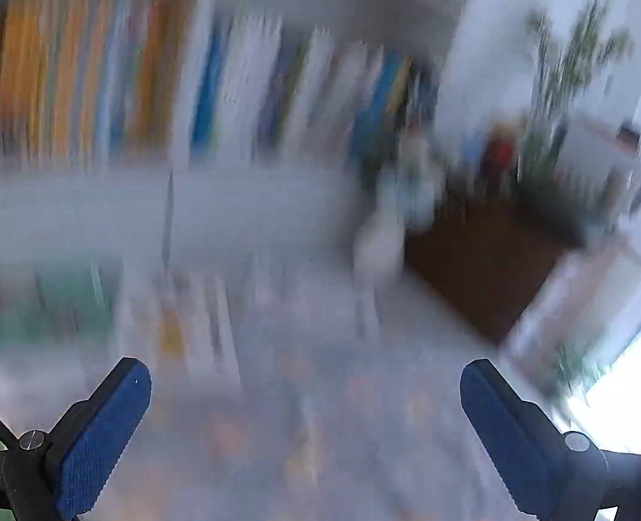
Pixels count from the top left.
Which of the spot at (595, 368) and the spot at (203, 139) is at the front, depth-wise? spot at (203, 139)
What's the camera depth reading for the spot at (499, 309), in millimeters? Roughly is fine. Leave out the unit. 625
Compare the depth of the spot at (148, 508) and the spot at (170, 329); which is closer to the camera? spot at (148, 508)
